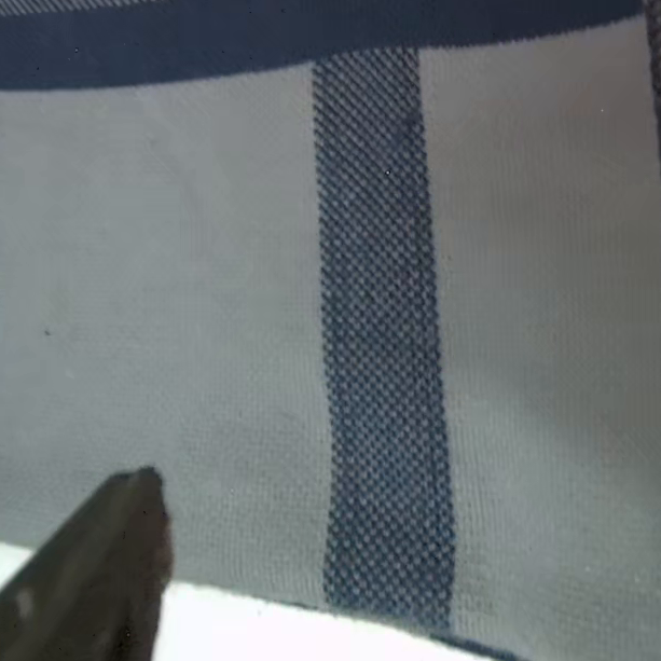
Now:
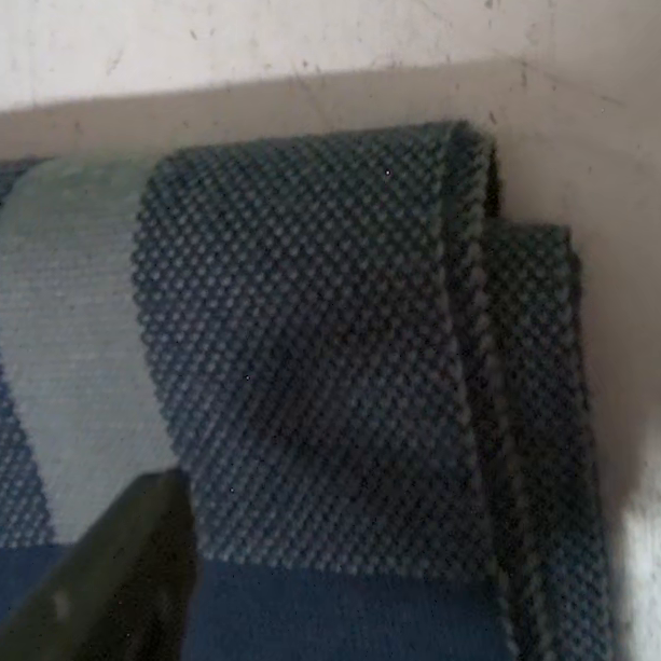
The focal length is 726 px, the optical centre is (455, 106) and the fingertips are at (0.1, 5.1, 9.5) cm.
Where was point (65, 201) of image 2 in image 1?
out of view
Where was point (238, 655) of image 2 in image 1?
[435, 18]
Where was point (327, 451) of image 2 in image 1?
out of view
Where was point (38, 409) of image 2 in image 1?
out of view
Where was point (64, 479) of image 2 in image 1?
out of view
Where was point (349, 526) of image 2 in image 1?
out of view
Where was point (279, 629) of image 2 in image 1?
out of view
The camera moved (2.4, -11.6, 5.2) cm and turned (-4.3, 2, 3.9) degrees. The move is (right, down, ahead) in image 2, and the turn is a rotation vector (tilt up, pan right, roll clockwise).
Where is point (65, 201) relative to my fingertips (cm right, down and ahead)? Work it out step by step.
Match in image 1: out of view, so can't triangulate
Depth: about 13.2 cm
Right of the camera = (x - centre x) * depth / focal length = (65 - 455) * 13.2 / 726 = -7.1 cm
Down from the camera = (y - centre y) * depth / focal length = (201 - 106) * 13.2 / 726 = 1.7 cm
Offset = (right, down, depth) - fingertips = (-7.1, 1.7, 13.2) - (0.1, 5.1, 9.5) = (-7.2, -3.4, 3.7) cm
Between the fingers? no
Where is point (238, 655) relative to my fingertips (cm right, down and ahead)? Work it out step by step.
Match in image 1: (435, 18)
Lens distortion: small
Without the rotation = (435, 18) rotated by (4.3, -2, -3.9) degrees = (401, -36)
Disparity in y = -36 - 655 = -691 px
Pixels from centre = -36 - 106 = -142 px
Depth = (focal length * move down - pixels from centre * move ahead) / disparity = (726 * (-11.6) - (-142) * 5.2) / (-691) = (-8421.6 - (-738.4)) / (-691) = -7683.2 / (-691) = 11.1 cm
Right of the camera: about -3.3 cm
Down from the camera: about 7.8 cm
Offset = (right, down, depth) - fingertips = (-3.3, 7.8, 11.1) - (0.1, 5.1, 9.5) = (-3.4, 2.7, 1.6) cm
Between the fingers? no
